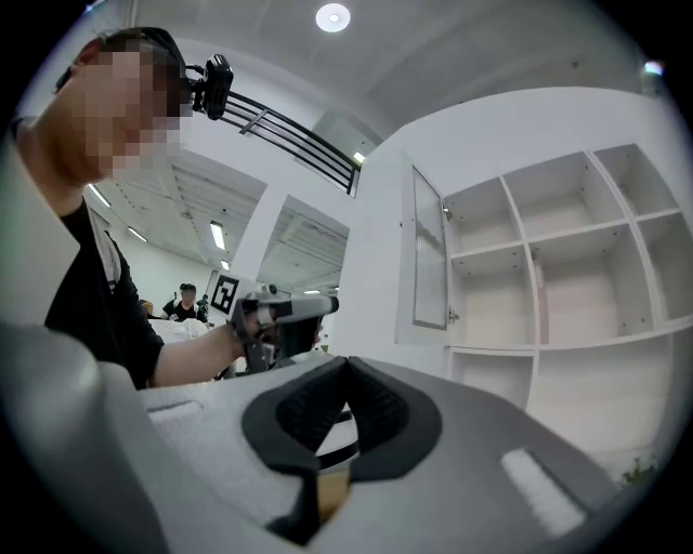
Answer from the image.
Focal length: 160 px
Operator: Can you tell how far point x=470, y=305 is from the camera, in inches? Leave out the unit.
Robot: 25.6
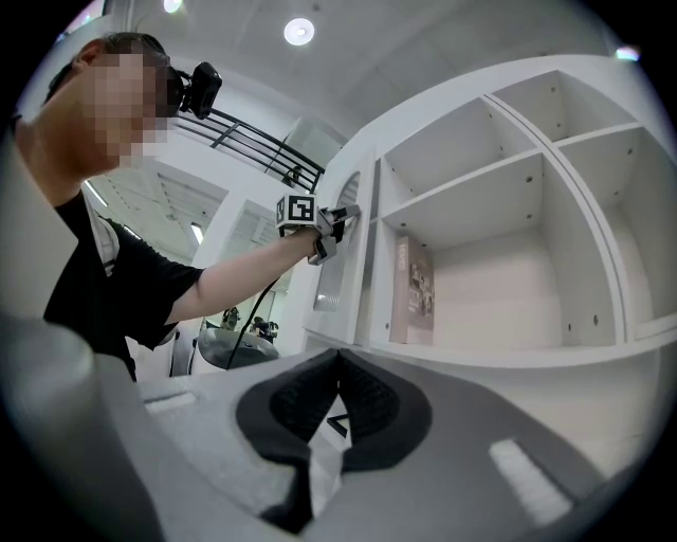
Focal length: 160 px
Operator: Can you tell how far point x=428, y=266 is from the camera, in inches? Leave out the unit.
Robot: 18.6
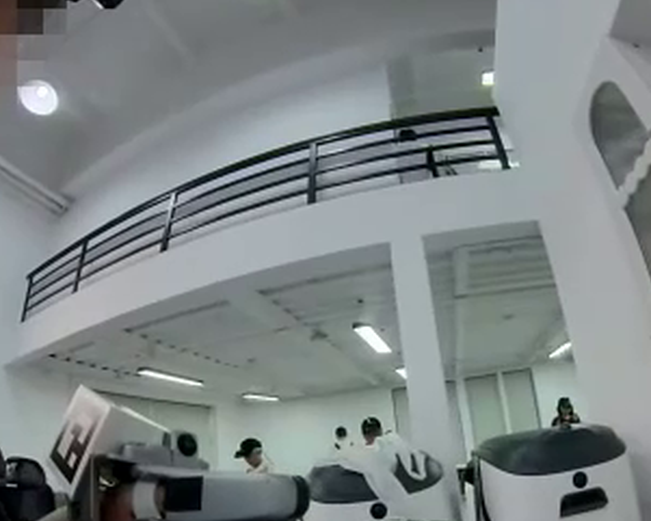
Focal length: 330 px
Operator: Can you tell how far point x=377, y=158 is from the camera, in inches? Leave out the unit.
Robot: 113.8
